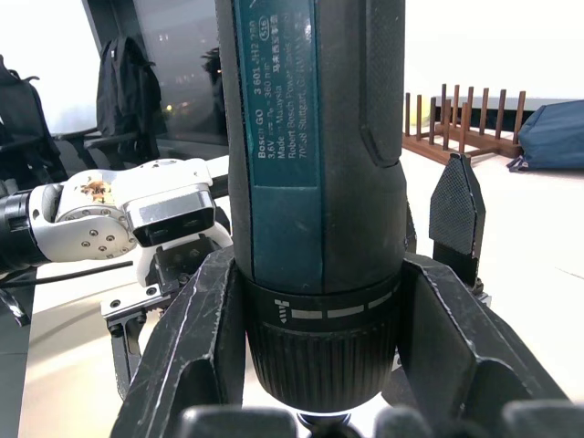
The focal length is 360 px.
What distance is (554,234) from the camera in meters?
0.36

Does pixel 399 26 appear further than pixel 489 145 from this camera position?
No

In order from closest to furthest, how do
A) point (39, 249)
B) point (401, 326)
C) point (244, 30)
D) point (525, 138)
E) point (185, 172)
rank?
point (244, 30) < point (401, 326) < point (185, 172) < point (39, 249) < point (525, 138)

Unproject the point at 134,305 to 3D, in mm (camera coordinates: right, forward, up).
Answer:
(-86, 192, -48)

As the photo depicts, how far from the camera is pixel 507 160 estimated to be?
1.875 feet

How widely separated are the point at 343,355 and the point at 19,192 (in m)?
0.29

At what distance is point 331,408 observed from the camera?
8.1 cm

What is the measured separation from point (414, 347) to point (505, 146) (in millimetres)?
610

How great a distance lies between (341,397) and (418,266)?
0.112ft

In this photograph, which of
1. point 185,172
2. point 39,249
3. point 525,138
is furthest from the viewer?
point 525,138

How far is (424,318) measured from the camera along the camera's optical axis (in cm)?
7.2

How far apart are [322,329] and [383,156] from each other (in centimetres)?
3.6

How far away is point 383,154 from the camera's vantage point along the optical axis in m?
0.07

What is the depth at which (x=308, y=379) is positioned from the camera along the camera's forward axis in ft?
0.26

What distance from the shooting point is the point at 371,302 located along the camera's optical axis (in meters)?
0.07

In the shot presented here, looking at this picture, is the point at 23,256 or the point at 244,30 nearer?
the point at 244,30

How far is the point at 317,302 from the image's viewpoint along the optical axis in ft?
0.23

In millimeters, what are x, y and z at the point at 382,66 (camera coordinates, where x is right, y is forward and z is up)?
(15, 62, 26)

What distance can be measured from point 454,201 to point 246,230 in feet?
0.48

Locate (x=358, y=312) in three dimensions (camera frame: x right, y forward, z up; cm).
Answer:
(1.3, 7.1, -1.9)

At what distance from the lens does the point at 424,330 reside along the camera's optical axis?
7.2 centimetres

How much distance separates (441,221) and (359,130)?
0.496 ft

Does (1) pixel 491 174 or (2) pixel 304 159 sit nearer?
(2) pixel 304 159
